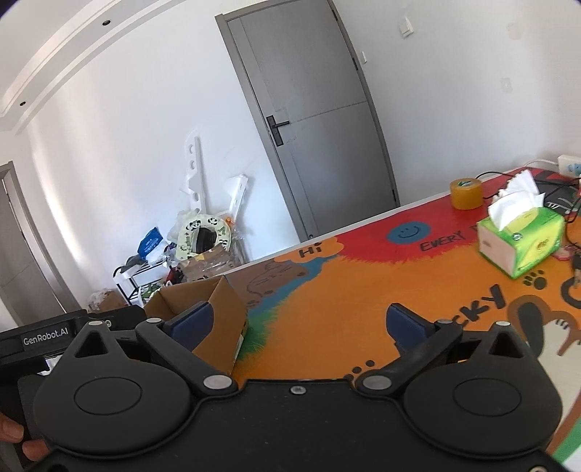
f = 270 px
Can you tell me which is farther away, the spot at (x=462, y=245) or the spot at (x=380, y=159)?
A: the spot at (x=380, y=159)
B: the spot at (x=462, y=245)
A: the spot at (x=380, y=159)
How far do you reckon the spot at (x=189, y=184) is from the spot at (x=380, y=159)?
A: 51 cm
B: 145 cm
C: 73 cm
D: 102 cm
B: 145 cm
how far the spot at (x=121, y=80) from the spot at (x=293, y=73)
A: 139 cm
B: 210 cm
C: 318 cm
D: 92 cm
A: 139 cm
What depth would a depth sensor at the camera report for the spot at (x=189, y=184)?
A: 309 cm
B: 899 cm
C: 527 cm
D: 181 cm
D: 181 cm
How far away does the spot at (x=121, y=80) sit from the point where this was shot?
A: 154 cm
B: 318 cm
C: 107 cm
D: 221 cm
A: 154 cm
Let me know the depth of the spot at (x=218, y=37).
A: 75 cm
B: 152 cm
B: 152 cm
